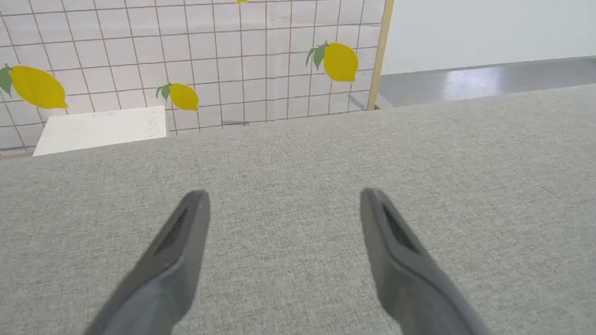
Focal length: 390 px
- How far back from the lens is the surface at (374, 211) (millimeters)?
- Around 99 millimeters.
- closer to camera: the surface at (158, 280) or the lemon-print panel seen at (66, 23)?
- Closer: the surface at (158, 280)
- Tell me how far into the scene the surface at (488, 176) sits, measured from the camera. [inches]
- 9.7 inches from the camera.
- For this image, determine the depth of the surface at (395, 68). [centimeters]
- That's 107.4 centimeters.
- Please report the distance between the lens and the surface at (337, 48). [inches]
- Around 31.3 inches.
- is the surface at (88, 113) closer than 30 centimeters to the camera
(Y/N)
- N
